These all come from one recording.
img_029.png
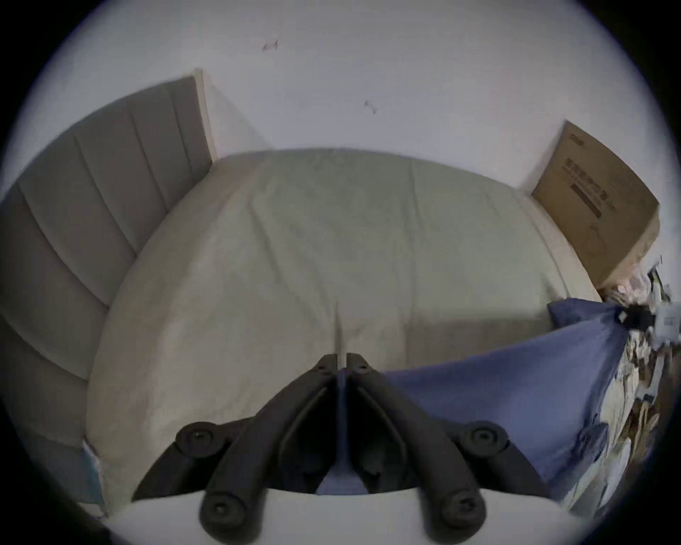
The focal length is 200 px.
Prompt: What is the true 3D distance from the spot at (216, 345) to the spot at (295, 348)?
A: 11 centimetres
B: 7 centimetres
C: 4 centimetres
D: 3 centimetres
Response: A

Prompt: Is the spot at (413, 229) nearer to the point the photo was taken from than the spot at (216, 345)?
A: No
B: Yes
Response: A

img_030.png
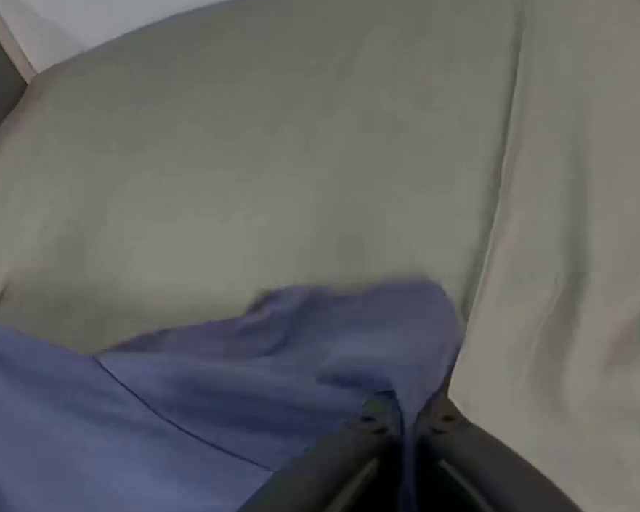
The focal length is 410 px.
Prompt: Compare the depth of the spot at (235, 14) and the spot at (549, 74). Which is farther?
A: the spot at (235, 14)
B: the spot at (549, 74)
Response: A

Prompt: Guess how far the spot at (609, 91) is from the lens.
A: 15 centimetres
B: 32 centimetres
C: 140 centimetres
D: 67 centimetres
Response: B

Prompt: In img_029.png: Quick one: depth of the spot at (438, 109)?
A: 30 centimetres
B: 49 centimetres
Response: B

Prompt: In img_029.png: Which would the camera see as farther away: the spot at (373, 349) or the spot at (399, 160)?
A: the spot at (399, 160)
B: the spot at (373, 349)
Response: A

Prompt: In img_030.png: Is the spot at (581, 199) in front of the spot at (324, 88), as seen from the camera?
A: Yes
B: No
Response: A

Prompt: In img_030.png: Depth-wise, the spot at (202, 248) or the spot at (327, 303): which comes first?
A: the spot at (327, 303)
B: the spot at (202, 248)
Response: A

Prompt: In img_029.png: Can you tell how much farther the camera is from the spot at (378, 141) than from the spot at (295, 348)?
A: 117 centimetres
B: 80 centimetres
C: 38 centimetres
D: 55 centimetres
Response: C

